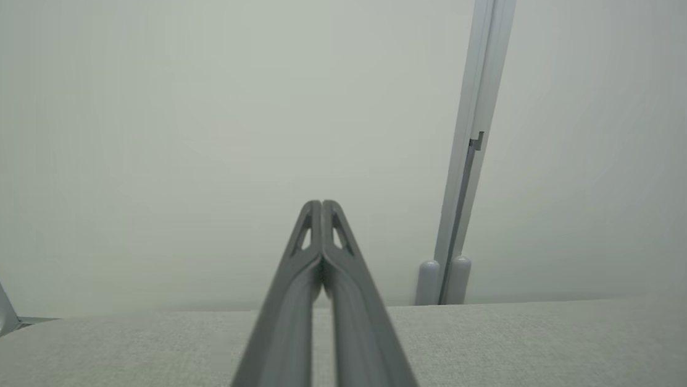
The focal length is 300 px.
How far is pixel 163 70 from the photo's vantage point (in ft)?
1.499

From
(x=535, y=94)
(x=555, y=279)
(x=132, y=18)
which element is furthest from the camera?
(x=555, y=279)

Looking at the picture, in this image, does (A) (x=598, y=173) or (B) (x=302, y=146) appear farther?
(A) (x=598, y=173)

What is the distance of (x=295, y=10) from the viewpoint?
441mm

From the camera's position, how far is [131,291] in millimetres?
608

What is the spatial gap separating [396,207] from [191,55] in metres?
0.428

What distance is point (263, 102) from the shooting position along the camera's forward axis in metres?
0.487

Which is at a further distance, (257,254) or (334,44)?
(257,254)

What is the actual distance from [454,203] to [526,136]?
0.171 meters

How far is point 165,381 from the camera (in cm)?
24.6

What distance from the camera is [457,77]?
1.632 feet

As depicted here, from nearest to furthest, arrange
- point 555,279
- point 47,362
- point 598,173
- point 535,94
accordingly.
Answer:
1. point 47,362
2. point 535,94
3. point 598,173
4. point 555,279

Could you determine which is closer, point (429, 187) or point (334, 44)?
point (334, 44)

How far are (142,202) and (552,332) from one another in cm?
63.7

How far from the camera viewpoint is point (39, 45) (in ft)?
1.403

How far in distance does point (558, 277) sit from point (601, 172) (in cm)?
23.9

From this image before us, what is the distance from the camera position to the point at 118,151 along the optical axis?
0.498 metres

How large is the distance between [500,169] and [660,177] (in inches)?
13.28

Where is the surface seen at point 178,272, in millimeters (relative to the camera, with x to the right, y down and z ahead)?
(-333, 160, 594)

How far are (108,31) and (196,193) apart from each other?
28.3 centimetres

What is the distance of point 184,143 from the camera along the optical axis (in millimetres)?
501

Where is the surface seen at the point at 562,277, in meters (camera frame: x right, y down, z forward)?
(0.475, 0.184, 0.671)

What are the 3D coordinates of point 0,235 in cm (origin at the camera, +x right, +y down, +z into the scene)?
(-68.6, 8.4, 54.3)
